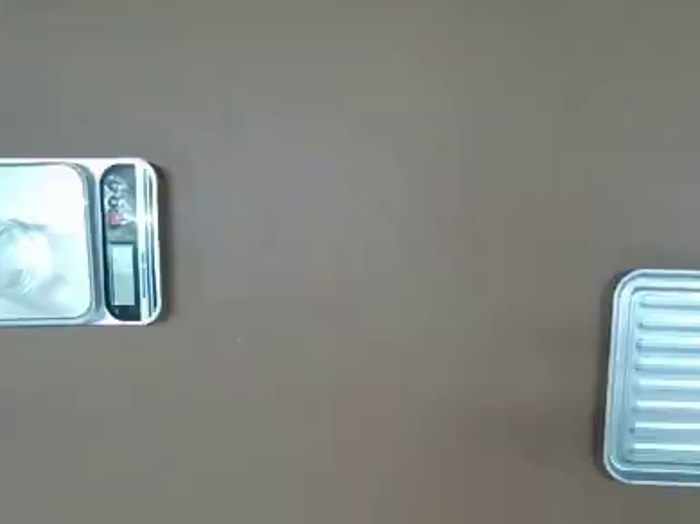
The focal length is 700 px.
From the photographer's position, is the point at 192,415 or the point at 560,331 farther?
the point at 192,415

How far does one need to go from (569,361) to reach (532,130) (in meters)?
0.21

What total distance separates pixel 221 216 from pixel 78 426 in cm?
24.4

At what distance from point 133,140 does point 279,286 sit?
18.4 centimetres

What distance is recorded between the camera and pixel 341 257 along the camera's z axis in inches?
25.33

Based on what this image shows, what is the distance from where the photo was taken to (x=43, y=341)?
2.225 feet

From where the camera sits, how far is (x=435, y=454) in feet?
2.08

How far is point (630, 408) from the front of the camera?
0.61 m

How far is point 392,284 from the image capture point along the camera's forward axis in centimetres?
63.8

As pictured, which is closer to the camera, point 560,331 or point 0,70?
point 560,331

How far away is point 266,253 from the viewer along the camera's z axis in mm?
652

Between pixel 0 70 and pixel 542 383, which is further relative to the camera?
pixel 0 70

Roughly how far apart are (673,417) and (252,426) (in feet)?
1.29

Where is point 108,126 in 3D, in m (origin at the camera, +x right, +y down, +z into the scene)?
(-0.215, -0.120, 0.668)

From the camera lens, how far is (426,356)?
63.5 cm

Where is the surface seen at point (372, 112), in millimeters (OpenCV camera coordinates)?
(22, -132, 639)

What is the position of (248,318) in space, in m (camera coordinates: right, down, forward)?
(-0.092, 0.053, 0.654)

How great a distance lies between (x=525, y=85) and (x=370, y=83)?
0.448 feet

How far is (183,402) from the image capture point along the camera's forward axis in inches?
26.09

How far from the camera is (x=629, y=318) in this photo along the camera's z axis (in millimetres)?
600

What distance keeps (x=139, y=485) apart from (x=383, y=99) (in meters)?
0.43
